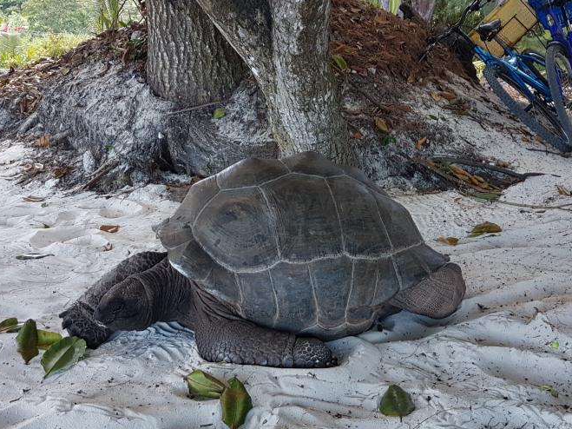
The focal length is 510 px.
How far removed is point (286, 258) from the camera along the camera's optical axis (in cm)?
225

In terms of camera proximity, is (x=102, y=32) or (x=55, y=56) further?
(x=55, y=56)

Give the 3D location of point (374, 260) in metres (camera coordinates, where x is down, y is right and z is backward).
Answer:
(0.20, 0.40, -2.34)

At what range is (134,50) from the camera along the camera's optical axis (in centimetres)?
534

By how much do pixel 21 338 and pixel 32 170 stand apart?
3.10 metres

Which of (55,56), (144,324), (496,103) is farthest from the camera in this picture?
(55,56)

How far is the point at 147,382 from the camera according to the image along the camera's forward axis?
2.15m

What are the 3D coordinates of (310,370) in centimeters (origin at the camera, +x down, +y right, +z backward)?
(64, 10, -217)

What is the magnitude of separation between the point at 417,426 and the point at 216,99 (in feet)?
11.9

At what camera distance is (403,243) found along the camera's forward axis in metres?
2.45

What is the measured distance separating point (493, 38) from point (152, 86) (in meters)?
3.54

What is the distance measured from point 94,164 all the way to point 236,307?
3154mm

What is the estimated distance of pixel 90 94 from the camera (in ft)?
17.3

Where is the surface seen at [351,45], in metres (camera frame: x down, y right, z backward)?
(-1.87, 0.72, -5.49)

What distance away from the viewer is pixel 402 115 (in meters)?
4.94

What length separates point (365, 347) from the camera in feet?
7.50

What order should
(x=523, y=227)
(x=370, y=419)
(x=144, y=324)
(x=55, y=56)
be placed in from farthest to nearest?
(x=55, y=56) > (x=523, y=227) > (x=144, y=324) > (x=370, y=419)

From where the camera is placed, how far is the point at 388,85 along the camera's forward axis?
527 cm

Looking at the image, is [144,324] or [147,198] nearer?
[144,324]

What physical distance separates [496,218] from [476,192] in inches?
20.8

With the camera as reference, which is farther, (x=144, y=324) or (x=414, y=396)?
(x=144, y=324)

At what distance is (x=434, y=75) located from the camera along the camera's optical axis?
586 centimetres

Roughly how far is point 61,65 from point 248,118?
3187 millimetres
